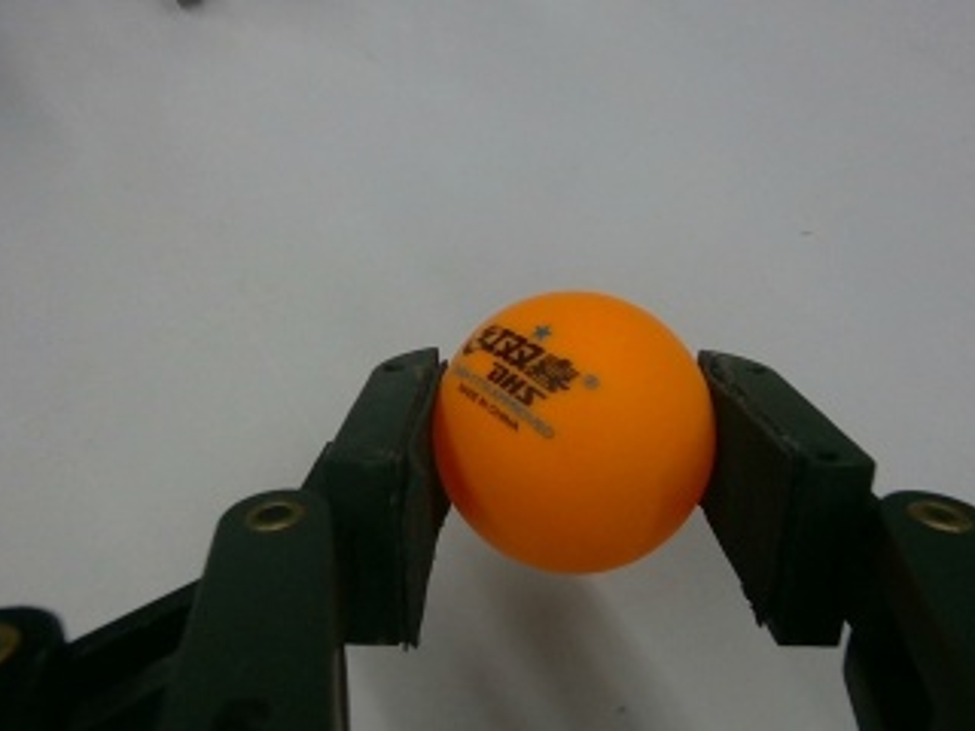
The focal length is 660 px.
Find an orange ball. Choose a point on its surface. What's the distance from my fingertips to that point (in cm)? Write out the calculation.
Where the fingertips would meet: at (566, 403), depth ≈ 11.2 cm
Orange ball: at (574, 434), depth ≈ 6.5 cm
Ahead = object depth - fingertip depth = 6.5 - 11.2 = -4.7 cm
Right of the fingertips ≈ -0.3 cm
Down from the fingertips ≈ 0.0 cm
Total distance = sqrt(ahead^2 + right^2 + down^2) = sqrt((-4.7)^2 + (-0.3)^2 + 0.0^2) = 4.7 cm
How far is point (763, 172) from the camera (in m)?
0.197
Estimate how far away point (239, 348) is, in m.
0.158
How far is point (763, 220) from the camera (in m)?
0.187
